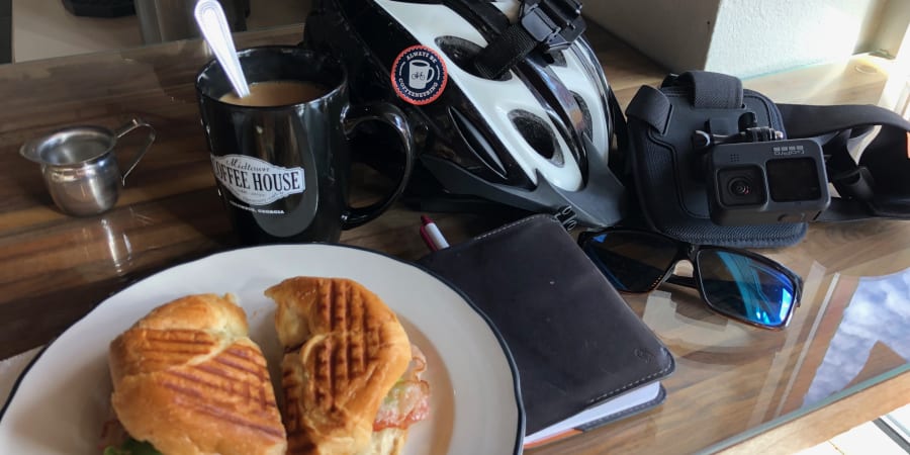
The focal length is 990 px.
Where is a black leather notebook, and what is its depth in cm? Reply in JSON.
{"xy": [558, 327], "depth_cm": 50.8}
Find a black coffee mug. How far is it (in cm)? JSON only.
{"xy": [291, 148], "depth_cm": 50.7}
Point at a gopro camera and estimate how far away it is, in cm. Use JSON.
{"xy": [766, 182], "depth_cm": 56.5}
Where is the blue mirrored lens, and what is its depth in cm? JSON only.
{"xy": [746, 287], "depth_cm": 57.7}
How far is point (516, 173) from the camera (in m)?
0.594
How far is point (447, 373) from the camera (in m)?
0.472
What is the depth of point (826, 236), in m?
0.622
